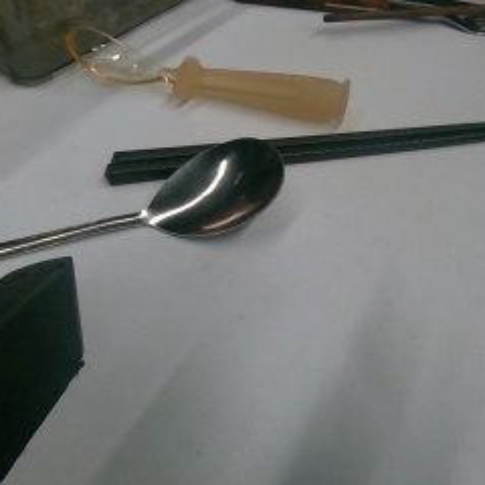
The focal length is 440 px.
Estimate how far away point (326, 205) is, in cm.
17.6
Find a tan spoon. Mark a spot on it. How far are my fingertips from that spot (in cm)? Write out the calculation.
Where the fingertips would meet: pixel (290, 271), depth ≈ 11.4 cm
Tan spoon: pixel (308, 98), depth ≈ 19.7 cm
Forward = object depth - fingertip depth = 19.7 - 11.4 = 8.3 cm
Right of the fingertips ≈ 1.5 cm
Down from the fingertips ≈ -7.3 cm
Distance = sqrt(forward^2 + right^2 + down^2) = sqrt(8.3^2 + 1.5^2 + (-7.3)^2) = 11.2 cm
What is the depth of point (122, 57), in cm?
21.9
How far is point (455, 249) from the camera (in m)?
0.17
